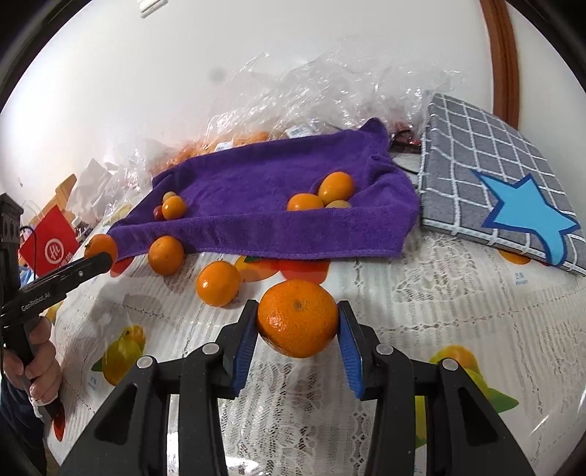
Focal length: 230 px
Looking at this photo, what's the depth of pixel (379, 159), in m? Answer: 0.199
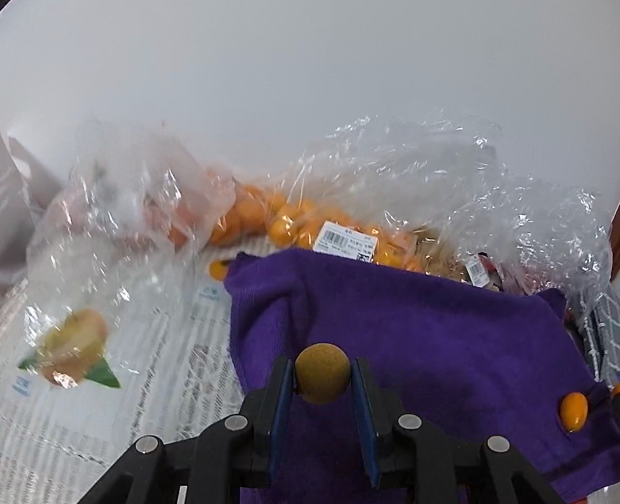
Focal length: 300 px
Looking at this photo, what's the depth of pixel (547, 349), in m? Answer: 0.242
